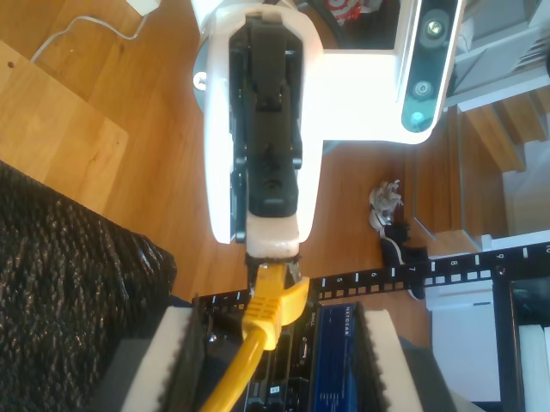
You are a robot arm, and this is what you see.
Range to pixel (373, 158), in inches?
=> About 126.8 in.
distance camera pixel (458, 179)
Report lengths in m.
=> About 3.183 m.
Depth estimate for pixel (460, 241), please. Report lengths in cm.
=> About 311.9 cm.
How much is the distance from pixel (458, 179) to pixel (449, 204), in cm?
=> About 17.4 cm.
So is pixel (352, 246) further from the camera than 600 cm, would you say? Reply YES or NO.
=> NO.
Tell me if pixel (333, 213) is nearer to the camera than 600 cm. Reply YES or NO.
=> YES.
